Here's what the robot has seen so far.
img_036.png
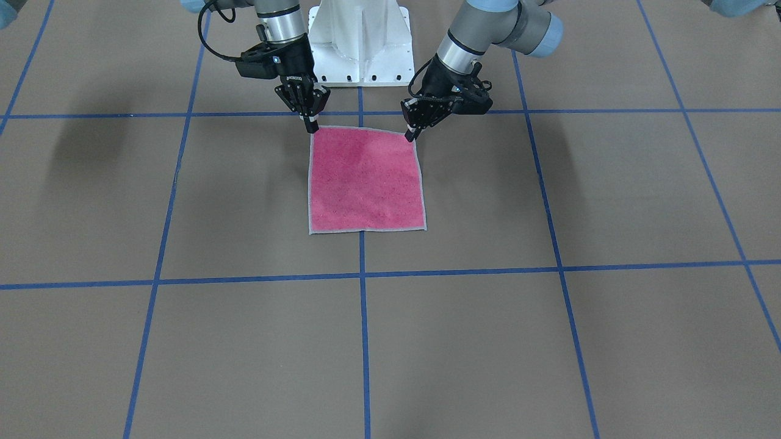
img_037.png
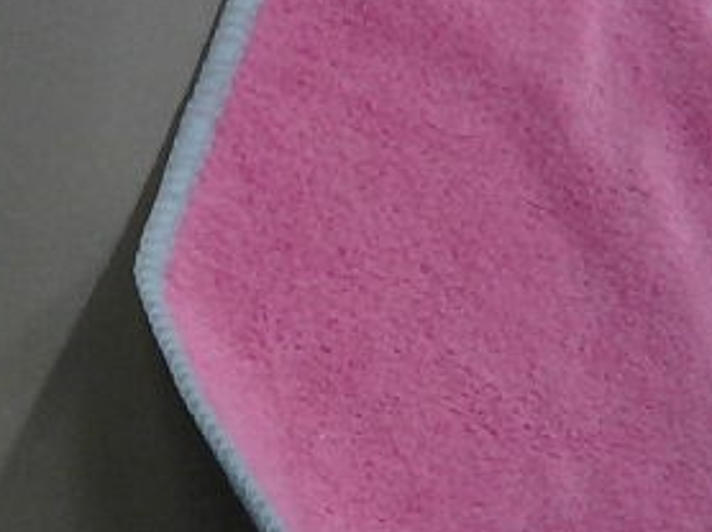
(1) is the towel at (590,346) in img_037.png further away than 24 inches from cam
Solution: nope
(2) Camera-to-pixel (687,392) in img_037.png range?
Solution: 11.0 inches
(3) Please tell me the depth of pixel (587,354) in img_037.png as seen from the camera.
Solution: 10.5 inches
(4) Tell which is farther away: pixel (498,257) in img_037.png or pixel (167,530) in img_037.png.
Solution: pixel (498,257) in img_037.png
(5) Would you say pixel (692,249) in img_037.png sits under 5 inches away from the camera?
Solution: nope
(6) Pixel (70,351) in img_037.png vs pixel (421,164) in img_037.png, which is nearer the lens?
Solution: pixel (70,351) in img_037.png
